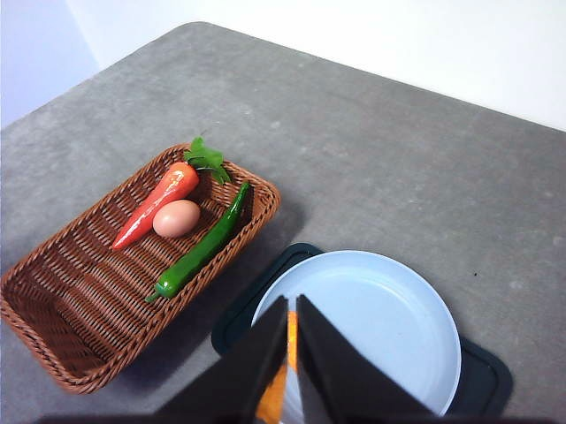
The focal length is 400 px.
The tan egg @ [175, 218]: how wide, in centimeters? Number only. 5.7
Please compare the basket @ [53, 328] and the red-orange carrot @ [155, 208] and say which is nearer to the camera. basket
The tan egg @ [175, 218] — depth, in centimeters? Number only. 48.6
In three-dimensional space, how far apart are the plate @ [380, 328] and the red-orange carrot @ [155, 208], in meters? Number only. 0.302
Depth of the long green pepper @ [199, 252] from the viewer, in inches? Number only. 17.9
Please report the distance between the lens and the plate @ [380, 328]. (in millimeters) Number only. 411
